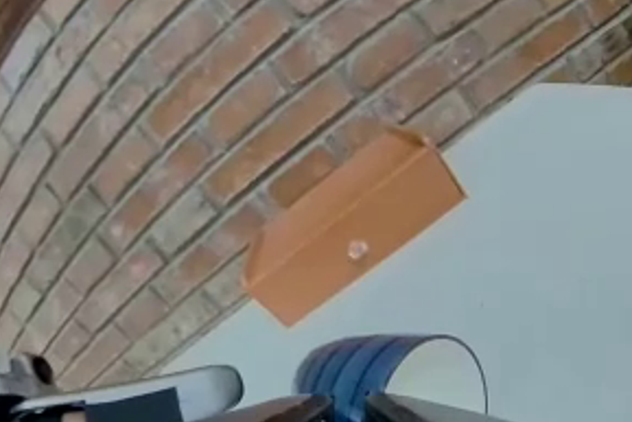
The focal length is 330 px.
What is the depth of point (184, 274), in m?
0.48
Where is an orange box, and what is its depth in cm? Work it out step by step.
Position in the image: (396, 186)
Opposite edges: (252, 297), (439, 153)
Apparent span = sqrt((439 - 252)^2 + (297 - 153)^2) = 236 px
Real span: about 23.8 cm
Depth = focal length * real span / apparent span = 330 * 23.8 / 236 = 33.3 cm
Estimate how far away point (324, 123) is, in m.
0.41
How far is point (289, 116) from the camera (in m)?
0.41
